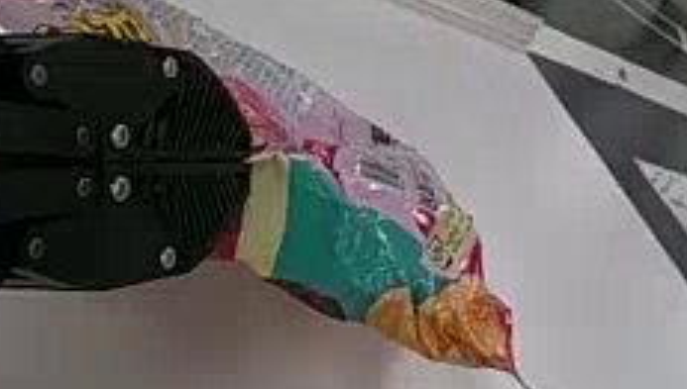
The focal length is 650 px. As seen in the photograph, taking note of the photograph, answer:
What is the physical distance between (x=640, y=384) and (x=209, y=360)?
278 mm

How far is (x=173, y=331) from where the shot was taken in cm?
29.6

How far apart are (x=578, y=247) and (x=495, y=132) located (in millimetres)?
154

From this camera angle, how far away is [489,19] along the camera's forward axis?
78.9cm

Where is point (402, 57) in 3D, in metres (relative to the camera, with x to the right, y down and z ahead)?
(0.061, -0.139, 0.651)

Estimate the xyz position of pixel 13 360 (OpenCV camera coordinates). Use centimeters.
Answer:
(-11.8, 6.0, 26.1)

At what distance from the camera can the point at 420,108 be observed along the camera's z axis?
577 mm

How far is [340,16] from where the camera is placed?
0.659 m

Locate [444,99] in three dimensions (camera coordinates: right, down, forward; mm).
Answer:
(98, -92, 615)

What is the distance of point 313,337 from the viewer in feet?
1.064

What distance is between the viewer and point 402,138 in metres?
0.515

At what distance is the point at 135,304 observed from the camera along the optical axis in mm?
300

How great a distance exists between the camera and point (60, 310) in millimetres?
283

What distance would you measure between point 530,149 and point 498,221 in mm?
163

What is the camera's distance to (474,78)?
2.277ft
